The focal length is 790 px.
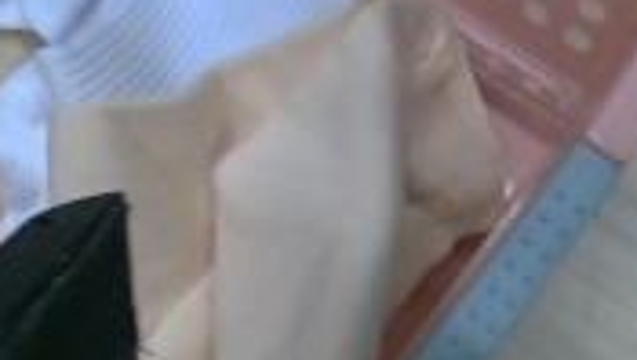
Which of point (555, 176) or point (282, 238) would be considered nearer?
point (555, 176)

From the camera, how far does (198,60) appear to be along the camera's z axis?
23.8 centimetres

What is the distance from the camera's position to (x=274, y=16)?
0.792 feet

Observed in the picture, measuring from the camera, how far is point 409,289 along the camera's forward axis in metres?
0.202

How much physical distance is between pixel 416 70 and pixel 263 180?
5.7cm

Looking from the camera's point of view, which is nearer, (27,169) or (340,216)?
(340,216)

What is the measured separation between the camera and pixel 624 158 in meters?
0.156

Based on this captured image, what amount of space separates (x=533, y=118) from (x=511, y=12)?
33mm

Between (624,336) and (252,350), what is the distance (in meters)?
0.116

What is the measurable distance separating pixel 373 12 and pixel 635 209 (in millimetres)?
108

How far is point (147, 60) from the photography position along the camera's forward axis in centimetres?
22.8

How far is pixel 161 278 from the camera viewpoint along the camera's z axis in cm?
18.9

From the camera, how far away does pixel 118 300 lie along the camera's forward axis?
0.089m

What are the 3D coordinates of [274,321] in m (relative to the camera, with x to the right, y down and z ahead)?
(-0.009, 0.031, 0.172)

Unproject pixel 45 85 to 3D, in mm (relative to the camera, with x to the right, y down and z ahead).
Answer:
(-75, -26, 223)

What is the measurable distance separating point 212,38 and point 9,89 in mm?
59

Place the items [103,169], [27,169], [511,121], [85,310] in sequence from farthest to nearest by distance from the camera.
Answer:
1. [511,121]
2. [27,169]
3. [103,169]
4. [85,310]

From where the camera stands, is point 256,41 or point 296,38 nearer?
point 296,38

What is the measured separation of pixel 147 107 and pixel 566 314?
13.3cm

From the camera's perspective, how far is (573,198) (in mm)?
154

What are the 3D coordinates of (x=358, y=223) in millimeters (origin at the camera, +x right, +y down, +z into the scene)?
(9, 10, 180)

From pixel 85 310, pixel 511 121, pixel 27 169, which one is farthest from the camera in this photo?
pixel 511 121

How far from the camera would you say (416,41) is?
0.212 meters
